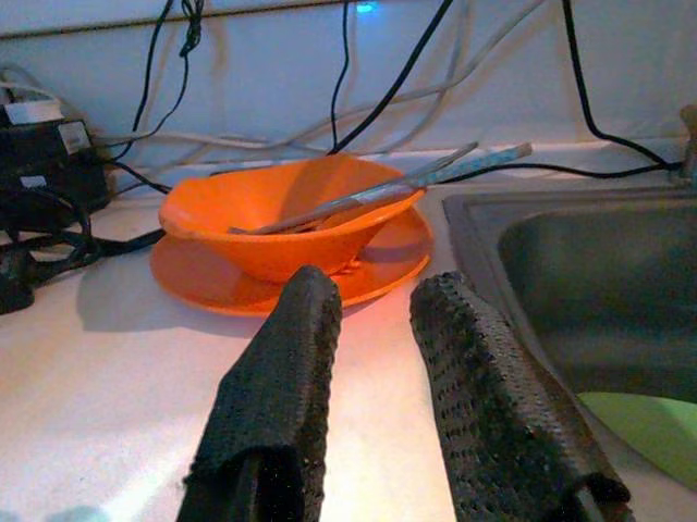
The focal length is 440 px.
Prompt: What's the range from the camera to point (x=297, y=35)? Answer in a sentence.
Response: Point (x=297, y=35) sits 18.3 inches from the camera.

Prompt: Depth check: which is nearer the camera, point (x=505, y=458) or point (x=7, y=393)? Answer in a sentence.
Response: Of the two, point (x=505, y=458) and point (x=7, y=393), the one nearest the camera is point (x=505, y=458).

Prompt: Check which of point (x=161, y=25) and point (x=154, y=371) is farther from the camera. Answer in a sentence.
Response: Comparing how far point (x=161, y=25) and point (x=154, y=371) are from the camera, the farther is point (x=161, y=25).

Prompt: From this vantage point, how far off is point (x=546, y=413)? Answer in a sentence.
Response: The picture puts point (x=546, y=413) at a depth of 2.4 inches.

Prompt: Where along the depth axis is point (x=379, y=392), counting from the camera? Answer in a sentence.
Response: The picture puts point (x=379, y=392) at a depth of 8.6 inches.

